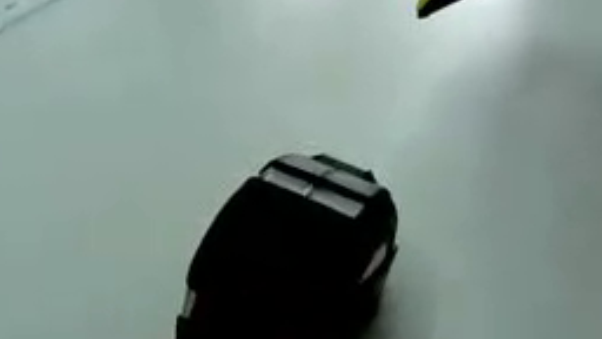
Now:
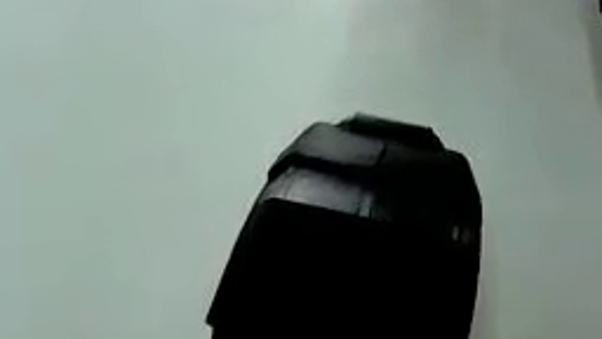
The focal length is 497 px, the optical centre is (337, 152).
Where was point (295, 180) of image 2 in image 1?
[283, 153]
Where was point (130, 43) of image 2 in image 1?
[201, 96]
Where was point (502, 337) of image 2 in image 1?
out of view
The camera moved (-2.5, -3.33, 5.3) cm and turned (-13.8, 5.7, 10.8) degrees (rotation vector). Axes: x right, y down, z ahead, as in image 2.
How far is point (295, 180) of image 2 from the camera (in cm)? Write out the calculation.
In image 1: (283, 153)
Lens distortion: small
Corrected for the turn = (283, 153) rotated by (13.8, -5.7, -10.8) degrees = (220, 46)
Shift in y = 46 - 180 = -134 px
Pixels from centre = 46 - 152 = -106 px
Depth = (focal length * move down - pixels from centre * move ahead) / shift = (497 * (-3.33) - (-106) * 5.3) / (-134) = (-1655.01 - (-561.8)) / (-134) = -1093.21 / (-134) = 8.2 cm
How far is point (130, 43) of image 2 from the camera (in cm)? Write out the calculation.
In image 1: (201, 96)
Lens distortion: too large to triangulate
Depth ~ 23.8 cm
